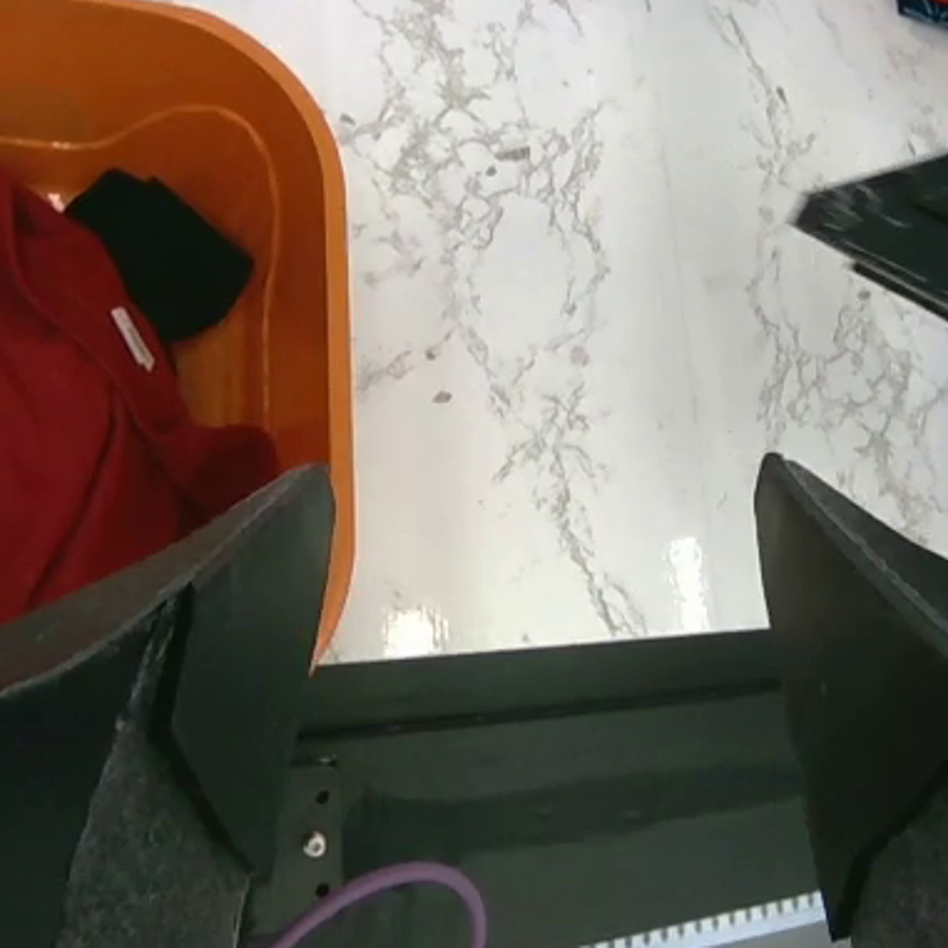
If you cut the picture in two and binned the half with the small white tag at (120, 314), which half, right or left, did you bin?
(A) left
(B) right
A

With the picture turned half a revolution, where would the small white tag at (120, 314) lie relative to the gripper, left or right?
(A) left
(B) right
B

